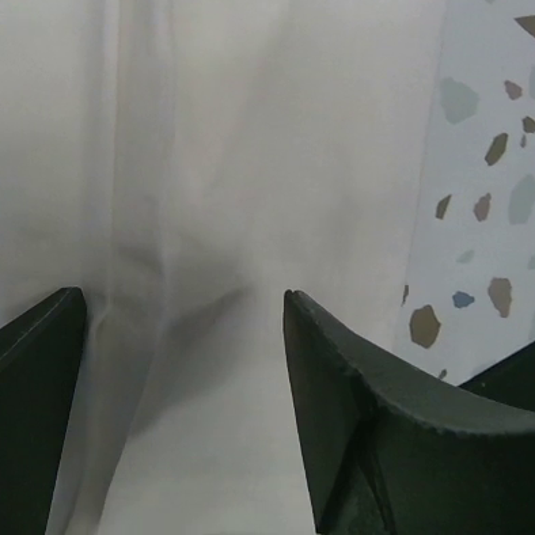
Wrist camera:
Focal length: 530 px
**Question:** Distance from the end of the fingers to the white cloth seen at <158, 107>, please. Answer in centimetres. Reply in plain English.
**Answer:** Measured from the fingertips, the white cloth seen at <158, 107> is 5.5 centimetres away.

